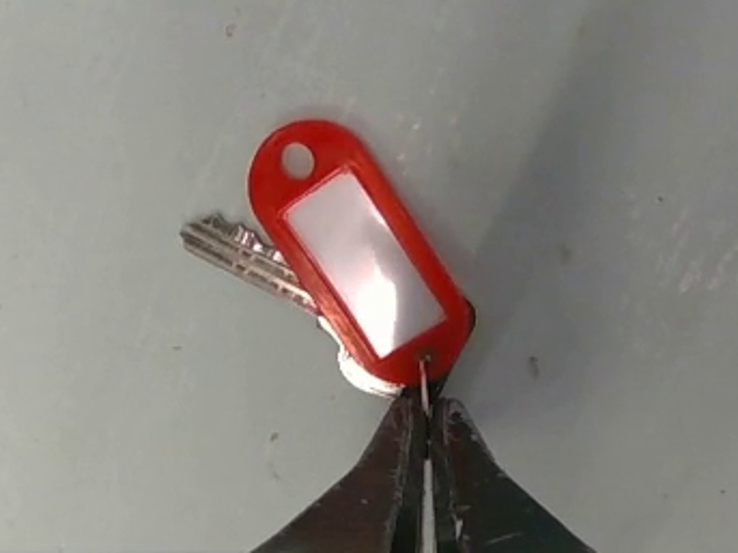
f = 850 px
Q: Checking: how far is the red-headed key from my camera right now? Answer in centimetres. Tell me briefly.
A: It's 14.1cm away.
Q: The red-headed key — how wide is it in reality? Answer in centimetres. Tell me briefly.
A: roughly 2.2cm
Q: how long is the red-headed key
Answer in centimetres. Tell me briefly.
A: Roughly 5.0cm at its longest.
